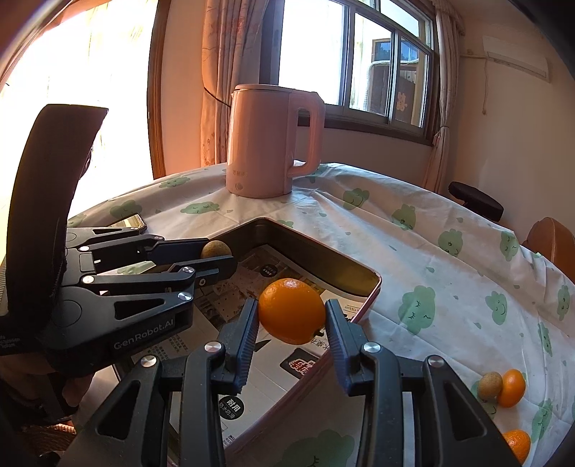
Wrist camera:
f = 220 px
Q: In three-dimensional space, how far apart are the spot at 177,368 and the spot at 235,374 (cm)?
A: 2.3 centimetres
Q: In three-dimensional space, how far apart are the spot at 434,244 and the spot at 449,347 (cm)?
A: 19.5 centimetres
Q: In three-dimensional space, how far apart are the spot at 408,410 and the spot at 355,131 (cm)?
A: 152.2 centimetres
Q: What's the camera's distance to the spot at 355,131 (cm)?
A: 128.8 centimetres
